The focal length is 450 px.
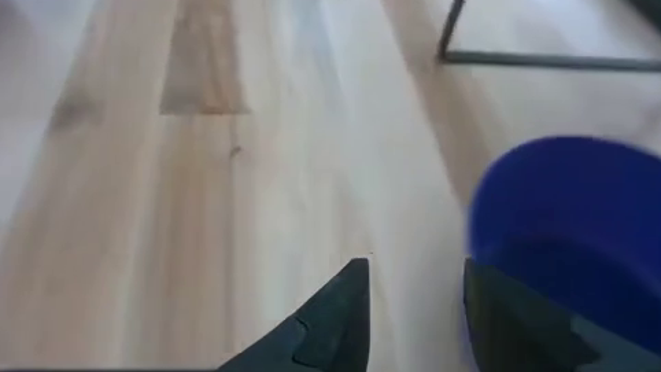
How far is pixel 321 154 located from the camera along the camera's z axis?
0.675ft

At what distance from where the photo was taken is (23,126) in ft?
0.66

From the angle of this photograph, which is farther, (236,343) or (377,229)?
(377,229)

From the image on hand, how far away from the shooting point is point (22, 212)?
0.567 feet

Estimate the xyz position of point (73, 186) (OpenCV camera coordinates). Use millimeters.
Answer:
(-99, 0, 182)

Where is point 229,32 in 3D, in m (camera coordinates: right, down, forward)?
(-0.057, -0.088, 0.263)

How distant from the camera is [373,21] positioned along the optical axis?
0.29 m

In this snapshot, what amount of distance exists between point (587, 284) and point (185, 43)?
228mm

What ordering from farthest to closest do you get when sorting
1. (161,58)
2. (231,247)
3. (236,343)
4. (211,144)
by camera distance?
(161,58) → (211,144) → (231,247) → (236,343)

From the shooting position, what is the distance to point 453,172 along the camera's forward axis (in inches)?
8.13

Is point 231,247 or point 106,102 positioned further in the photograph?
point 106,102

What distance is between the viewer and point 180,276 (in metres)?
0.16

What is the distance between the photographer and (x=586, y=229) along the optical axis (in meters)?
0.16

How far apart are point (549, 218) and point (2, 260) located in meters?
0.19

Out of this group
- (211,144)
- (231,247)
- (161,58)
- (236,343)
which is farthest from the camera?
(161,58)

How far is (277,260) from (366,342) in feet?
0.26

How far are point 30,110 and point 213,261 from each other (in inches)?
4.48

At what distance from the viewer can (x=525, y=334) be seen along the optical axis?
0.224 ft

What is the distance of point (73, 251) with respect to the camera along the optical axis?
0.536ft

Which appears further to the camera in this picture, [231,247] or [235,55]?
[235,55]

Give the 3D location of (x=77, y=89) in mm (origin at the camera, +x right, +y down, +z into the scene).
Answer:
(-116, -44, 218)

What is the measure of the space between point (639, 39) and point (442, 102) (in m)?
0.20
